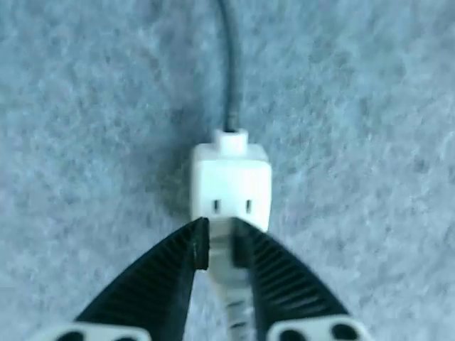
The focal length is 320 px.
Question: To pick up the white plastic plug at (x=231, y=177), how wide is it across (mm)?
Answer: Roughly 29mm

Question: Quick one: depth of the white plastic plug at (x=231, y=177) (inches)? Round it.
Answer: Roughly 5in

